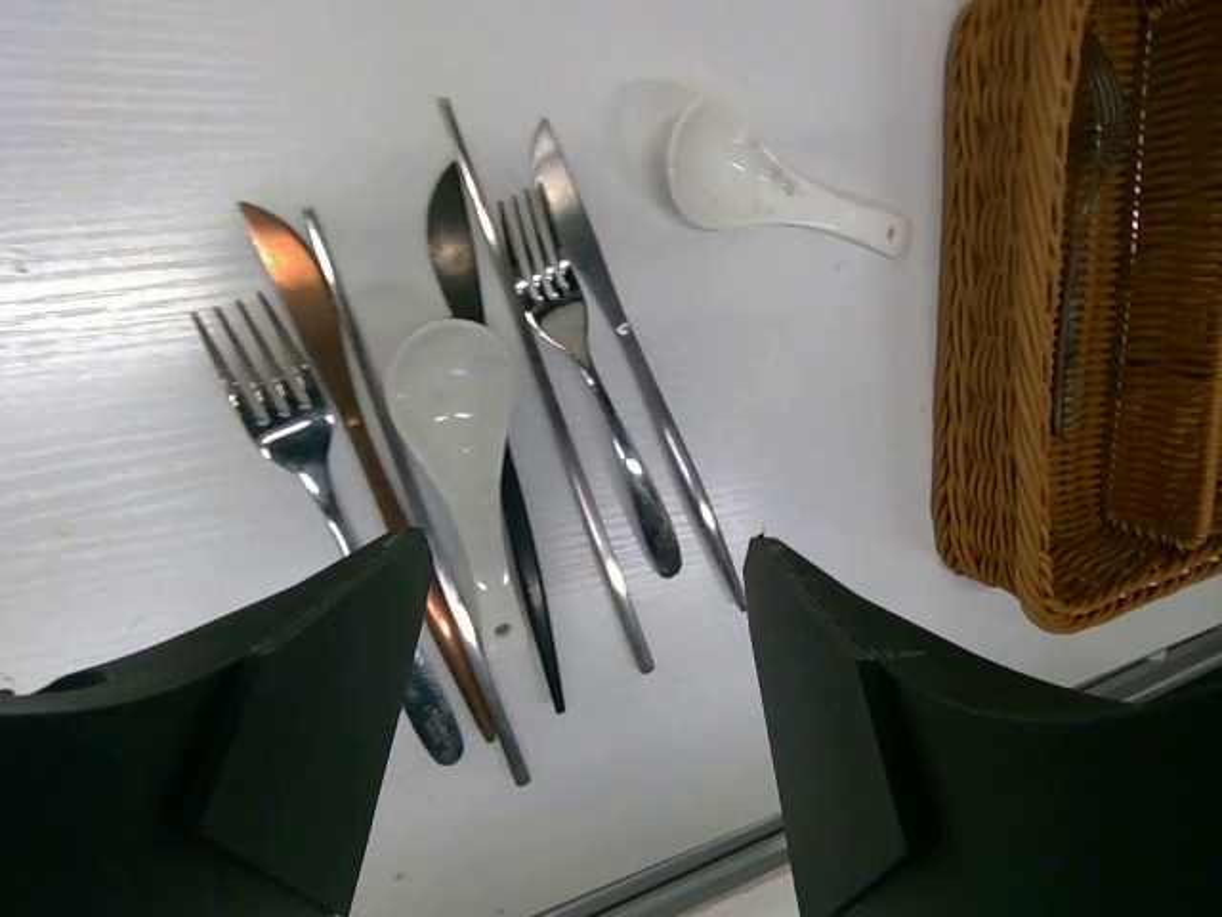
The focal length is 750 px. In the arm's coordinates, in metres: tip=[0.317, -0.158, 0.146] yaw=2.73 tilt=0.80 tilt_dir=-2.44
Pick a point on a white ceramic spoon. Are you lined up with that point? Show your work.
White ceramic spoon: at (447, 377)
Going straight down, the gripper lands at: (446, 452)
Offset right in the image ≈ -0.001 m
Offset up in the image ≈ 0.027 m
Image right, in the arm's axes = (cos(yaw), sin(yaw)) = (cos(2.73), sin(2.73)) = (-0.916, 0.400)
Image up, in the arm's axes = (-sin(yaw), cos(yaw)) = (-0.400, -0.916)
Move = offset right * image right + offset up * image up = -0.001 * (-0.916, 0.400) + 0.027 * (-0.400, -0.916) = (-0.010, -0.025) m
Target = tip + move = (0.317, -0.158) + (-0.010, -0.025) = (0.307, -0.183) m
Length of the move = sqrt((-0.010)^2 + (-0.025)^2) = 0.027 m
Lined up (within 0.02 m)? 0.027 >= 0.02, so no
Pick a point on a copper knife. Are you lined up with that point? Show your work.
Copper knife: at (291, 266)
Going straight down, the gripper lands at: (446, 452)
Offset right in the image ≈ -0.046 m
Offset up in the image ≈ 0.062 m
Image right, in the arm's axes = (cos(yaw), sin(yaw)) = (cos(2.73), sin(2.73)) = (-0.916, 0.400)
Image up, in the arm's axes = (-sin(yaw), cos(yaw)) = (-0.400, -0.916)
Move = offset right * image right + offset up * image up = -0.046 * (-0.916, 0.400) + 0.062 * (-0.400, -0.916) = (0.017, -0.075) m
Target = tip + move = (0.317, -0.158) + (0.017, -0.075) = (0.334, -0.233) m
Length of the move = sqrt(0.017^2 + (-0.075)^2) = 0.077 m
Lined up (within 0.02 m)? 0.077 >= 0.02, so no
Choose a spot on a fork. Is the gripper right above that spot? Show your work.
Fork: at (287, 415)
Going straight down, the gripper lands at: (446, 452)
Offset right in the image ≈ -0.050 m
Offset up in the image ≈ 0.014 m
Image right, in the arm's axes = (cos(yaw), sin(yaw)) = (cos(2.73), sin(2.73)) = (-0.916, 0.400)
Image up, in the arm's axes = (-sin(yaw), cos(yaw)) = (-0.400, -0.916)
Move = offset right * image right + offset up * image up = -0.050 * (-0.916, 0.400) + 0.014 * (-0.400, -0.916) = (0.040, -0.033) m
Target = tip + move = (0.317, -0.158) + (0.040, -0.033) = (0.357, -0.191) m
Length of the move = sqrt(0.040^2 + (-0.033)^2) = 0.052 m
Lined up (within 0.02 m)? 0.052 >= 0.02, so no
